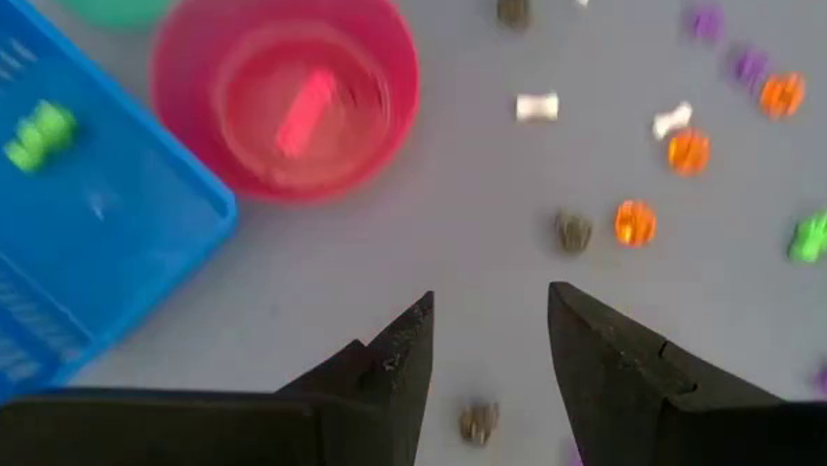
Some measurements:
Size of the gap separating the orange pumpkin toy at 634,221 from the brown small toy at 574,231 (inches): 0.6 in
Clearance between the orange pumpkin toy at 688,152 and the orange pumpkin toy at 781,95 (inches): 1.9 in
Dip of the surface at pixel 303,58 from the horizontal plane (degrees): 3 degrees
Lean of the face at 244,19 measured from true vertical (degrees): 22 degrees
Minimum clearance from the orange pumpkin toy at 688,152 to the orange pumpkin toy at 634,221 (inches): 1.1 in
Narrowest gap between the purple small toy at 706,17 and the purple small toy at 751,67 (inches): 0.7 in
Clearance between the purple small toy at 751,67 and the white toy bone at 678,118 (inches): 1.6 in
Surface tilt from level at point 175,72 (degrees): 77 degrees
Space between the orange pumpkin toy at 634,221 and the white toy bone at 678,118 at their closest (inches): 1.6 in
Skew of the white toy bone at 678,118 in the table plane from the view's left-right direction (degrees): 29 degrees
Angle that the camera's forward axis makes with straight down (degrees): 7 degrees
